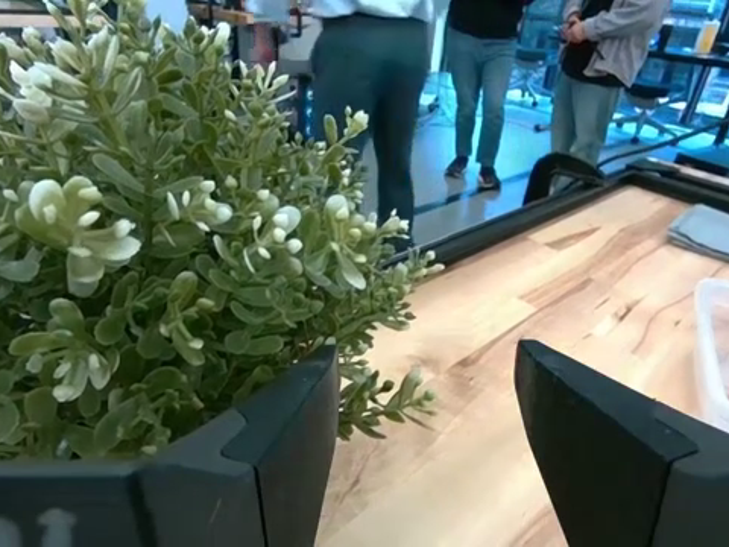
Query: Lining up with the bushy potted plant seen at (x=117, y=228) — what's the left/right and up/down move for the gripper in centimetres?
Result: 5.4 cm left, then 3.5 cm up
